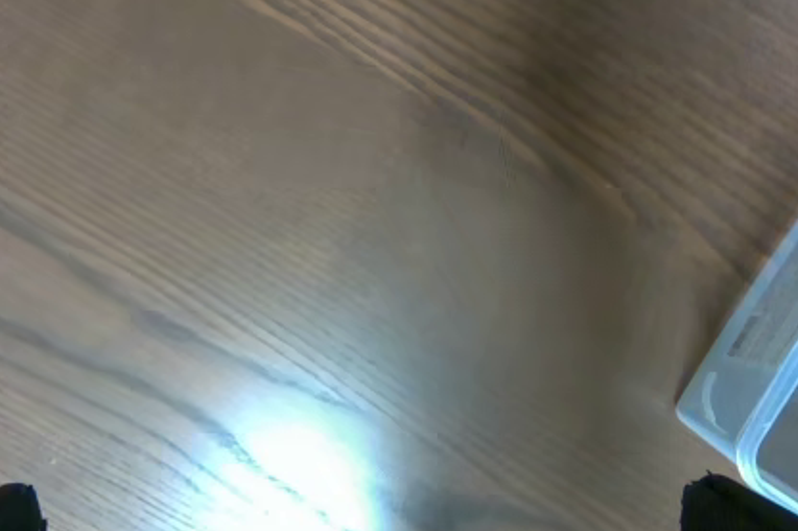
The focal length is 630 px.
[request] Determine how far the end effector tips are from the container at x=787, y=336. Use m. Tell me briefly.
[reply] From the end effector fingertips to the container at x=787, y=336 it is 0.281 meters.
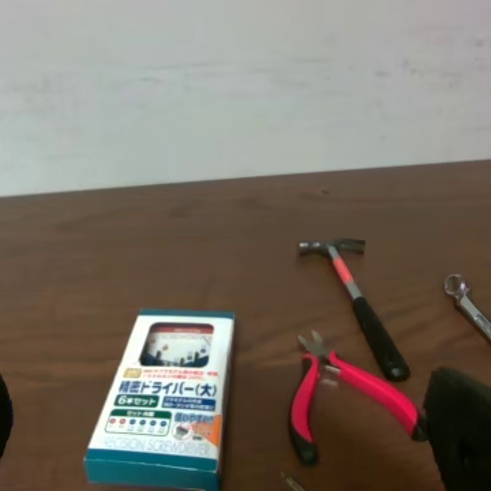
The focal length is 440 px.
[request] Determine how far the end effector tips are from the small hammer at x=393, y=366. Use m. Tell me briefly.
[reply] From the end effector fingertips to the small hammer at x=393, y=366 it is 0.252 meters.
